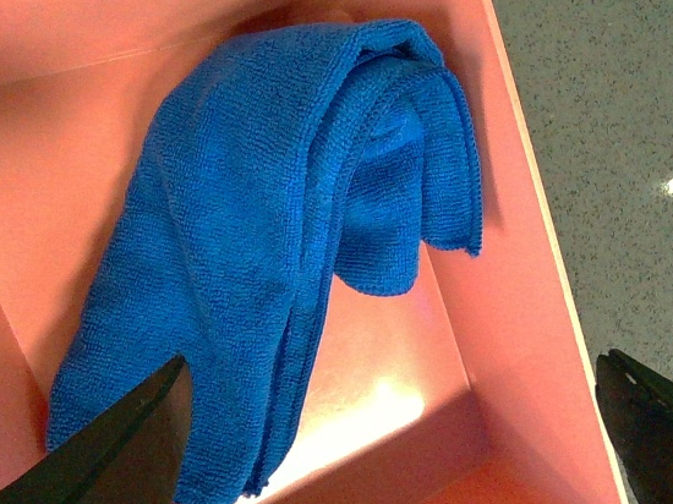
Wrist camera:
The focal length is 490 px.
<question>Tell me whether the surface at (271, 110) is closer to the camera than the bin at (526, 326).
A. No B. Yes</question>
<answer>B.</answer>
<question>Give me the depth of the surface at (498, 121).
A. 4.1 in B. 29.4 in C. 15.2 in D. 7.9 in</question>
<answer>D.</answer>
<question>From the surface at (271, 110), how far is the bin at (526, 326)?
A. 12.2 in B. 6.0 in C. 25.0 in D. 2.9 in</question>
<answer>B.</answer>
<question>What is the distance between the camera and the surface at (45, 147)?
A. 9.2 in B. 19.5 in C. 13.4 in</question>
<answer>A.</answer>
<question>Tell which is farther away: the surface at (10, 21) or the surface at (138, 32).
A. the surface at (138, 32) B. the surface at (10, 21)</question>
<answer>A.</answer>
<question>Give the depth of the surface at (350, 219) relative to the camera.
A. 16.4 in B. 9.0 in</question>
<answer>B.</answer>
<question>What distance separates the surface at (466, 140) from the camera?
A. 8.3 in B. 16.4 in C. 65.1 in D. 32.7 in</question>
<answer>A.</answer>
<question>Please estimate how far the surface at (45, 147) lies from the surface at (10, 21).
A. 1.2 in B. 9.0 in C. 4.6 in D. 2.4 in</question>
<answer>D.</answer>
